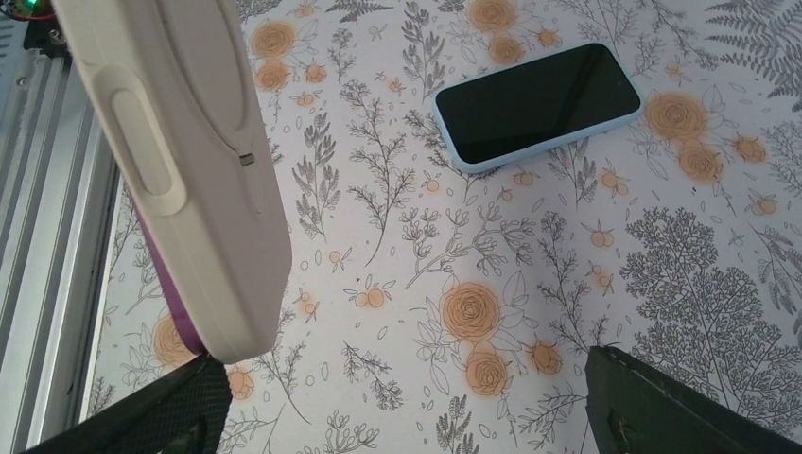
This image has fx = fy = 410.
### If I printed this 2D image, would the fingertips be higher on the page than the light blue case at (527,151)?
No.

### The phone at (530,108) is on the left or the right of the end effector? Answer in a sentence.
Relative to the end effector, the phone at (530,108) falls on the right.

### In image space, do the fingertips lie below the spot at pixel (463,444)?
No.

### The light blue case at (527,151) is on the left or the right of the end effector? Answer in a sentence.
Relative to the end effector, the light blue case at (527,151) falls on the right.

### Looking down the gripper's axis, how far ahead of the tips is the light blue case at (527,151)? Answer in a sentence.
Along the gripper's pointing direction, the light blue case at (527,151) lies ahead of the fingertips by 22.7 cm.

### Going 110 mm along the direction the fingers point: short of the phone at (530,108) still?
yes

